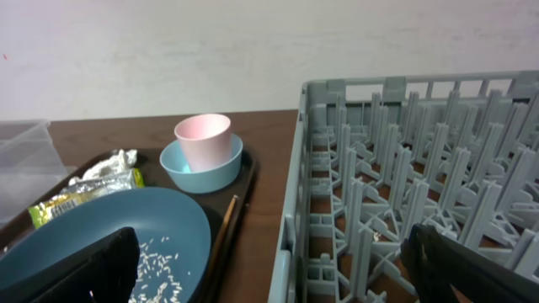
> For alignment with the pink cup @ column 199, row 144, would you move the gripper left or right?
left
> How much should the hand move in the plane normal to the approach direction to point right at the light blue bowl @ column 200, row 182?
8.9 centimeters to the left and 11.7 centimeters down
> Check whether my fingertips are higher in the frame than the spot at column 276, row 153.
no
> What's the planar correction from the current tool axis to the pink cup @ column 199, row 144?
8.6 centimeters to the left and 6.4 centimeters down
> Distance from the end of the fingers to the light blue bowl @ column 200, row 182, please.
28.0 centimeters
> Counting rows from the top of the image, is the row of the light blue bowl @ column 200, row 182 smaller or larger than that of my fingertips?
smaller
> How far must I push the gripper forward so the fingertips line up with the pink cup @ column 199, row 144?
24.2 centimeters
